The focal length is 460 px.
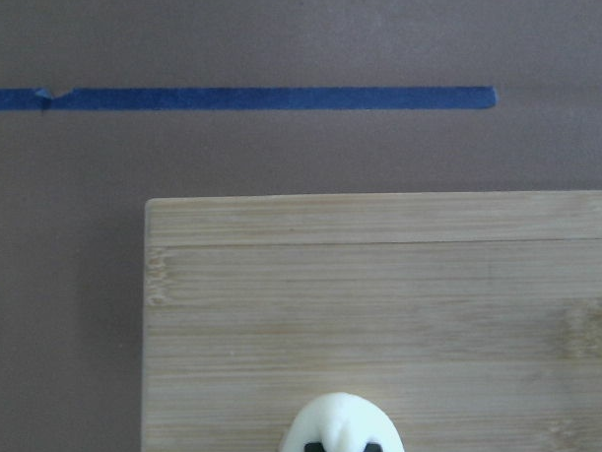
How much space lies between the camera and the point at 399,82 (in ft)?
0.660

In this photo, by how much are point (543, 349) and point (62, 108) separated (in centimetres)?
22.3

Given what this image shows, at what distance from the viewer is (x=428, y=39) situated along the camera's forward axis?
0.203 metres

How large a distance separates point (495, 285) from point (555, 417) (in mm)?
55

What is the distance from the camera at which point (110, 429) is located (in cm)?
18.9

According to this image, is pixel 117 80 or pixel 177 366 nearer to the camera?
pixel 177 366

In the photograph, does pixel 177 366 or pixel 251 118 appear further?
pixel 251 118

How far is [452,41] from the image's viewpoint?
20.3cm

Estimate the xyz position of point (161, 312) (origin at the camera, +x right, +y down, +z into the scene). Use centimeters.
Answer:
(-5.4, 3.4, 17.7)

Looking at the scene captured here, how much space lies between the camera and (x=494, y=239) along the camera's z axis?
179mm

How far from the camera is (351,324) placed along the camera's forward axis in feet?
0.578

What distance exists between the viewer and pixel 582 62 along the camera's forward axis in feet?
0.662

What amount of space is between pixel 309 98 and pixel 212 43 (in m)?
0.050

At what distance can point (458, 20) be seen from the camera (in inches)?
8.00

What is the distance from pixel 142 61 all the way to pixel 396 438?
18.5cm

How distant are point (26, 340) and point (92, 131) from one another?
0.093m

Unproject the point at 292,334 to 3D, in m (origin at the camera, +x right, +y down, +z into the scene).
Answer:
(-0.003, 0.042, 0.176)

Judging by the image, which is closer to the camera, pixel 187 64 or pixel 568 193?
pixel 568 193

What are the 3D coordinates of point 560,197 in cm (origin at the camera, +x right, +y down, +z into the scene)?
(10.4, -1.1, 18.1)

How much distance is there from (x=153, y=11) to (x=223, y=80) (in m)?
0.045

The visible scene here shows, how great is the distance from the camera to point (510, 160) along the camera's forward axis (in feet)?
0.651
